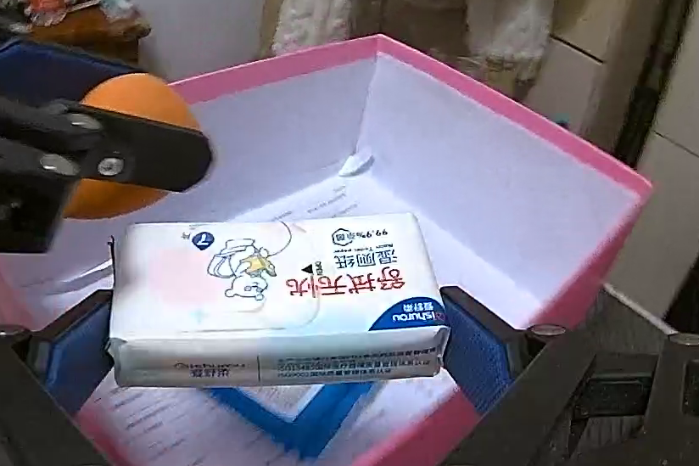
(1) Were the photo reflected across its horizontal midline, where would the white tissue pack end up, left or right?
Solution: Left.
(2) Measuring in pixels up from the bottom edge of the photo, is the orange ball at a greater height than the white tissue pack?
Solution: Yes.
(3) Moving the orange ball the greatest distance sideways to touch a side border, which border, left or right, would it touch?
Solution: Right.
